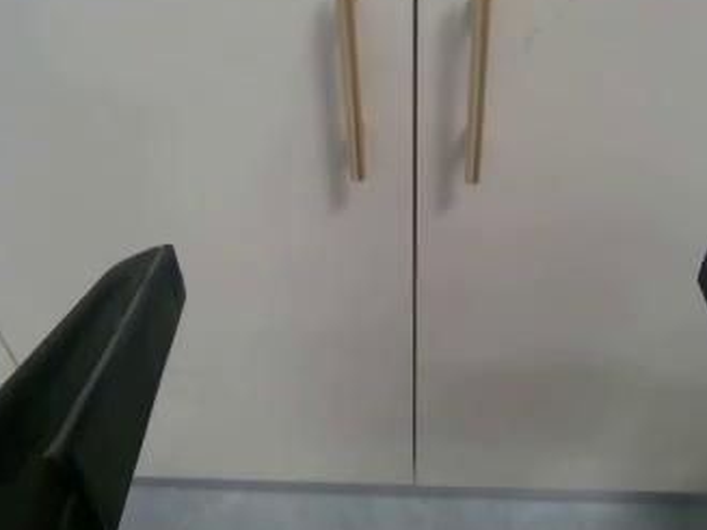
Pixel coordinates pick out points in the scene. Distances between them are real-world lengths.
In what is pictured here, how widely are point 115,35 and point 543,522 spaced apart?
2.285 ft

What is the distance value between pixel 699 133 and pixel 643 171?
4.3cm

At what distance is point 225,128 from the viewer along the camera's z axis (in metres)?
0.48

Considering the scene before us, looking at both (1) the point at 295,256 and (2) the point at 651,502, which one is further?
(2) the point at 651,502

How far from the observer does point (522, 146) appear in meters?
0.47

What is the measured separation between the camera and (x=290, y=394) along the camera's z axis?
669 millimetres

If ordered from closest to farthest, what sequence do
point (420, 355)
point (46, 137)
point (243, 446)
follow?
point (46, 137) < point (420, 355) < point (243, 446)

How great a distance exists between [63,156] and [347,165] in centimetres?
19.9

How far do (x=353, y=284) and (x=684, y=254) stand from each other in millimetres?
259

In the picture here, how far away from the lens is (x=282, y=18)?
0.42 m

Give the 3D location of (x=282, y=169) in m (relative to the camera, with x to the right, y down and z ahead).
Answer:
(-0.050, -0.066, 0.498)

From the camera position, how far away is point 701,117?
0.45m

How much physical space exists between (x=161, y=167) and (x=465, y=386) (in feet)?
1.09

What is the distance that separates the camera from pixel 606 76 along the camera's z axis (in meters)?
0.43

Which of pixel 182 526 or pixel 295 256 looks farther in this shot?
pixel 182 526

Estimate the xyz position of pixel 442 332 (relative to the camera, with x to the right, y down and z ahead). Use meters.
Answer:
(0.076, 0.058, 0.599)

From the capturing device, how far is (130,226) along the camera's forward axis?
21.43 inches

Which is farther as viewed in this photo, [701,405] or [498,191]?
[701,405]

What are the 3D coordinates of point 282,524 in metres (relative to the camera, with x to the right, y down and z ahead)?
(-0.086, 0.312, 0.834)

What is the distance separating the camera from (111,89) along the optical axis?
1.527ft

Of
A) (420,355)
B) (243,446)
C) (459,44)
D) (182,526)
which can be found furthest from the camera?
(182,526)

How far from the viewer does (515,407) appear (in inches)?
26.12

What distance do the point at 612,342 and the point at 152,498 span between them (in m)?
0.59
